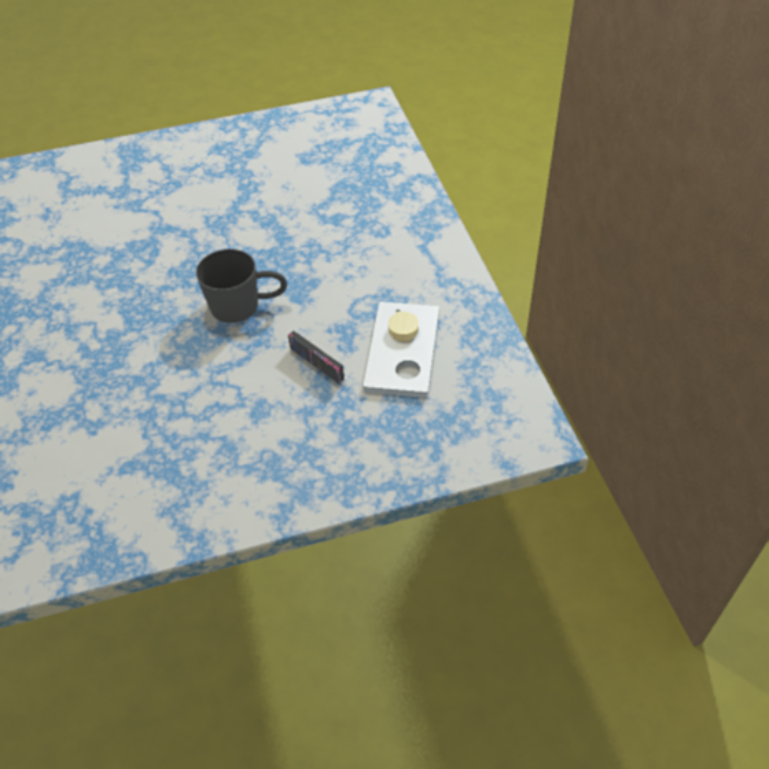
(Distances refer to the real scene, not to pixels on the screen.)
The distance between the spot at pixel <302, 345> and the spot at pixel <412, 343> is 0.145m.
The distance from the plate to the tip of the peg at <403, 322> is 0.015m.
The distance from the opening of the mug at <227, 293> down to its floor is 0.067m.
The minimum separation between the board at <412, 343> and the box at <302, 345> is 0.027m.
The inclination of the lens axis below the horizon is 51°.
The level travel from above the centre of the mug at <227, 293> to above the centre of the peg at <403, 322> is 0.246m.
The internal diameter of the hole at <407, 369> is 0.034m.
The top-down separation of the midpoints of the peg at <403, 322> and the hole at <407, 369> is 0.070m.
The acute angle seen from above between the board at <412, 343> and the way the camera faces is 10°.
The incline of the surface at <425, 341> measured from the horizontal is 1°.
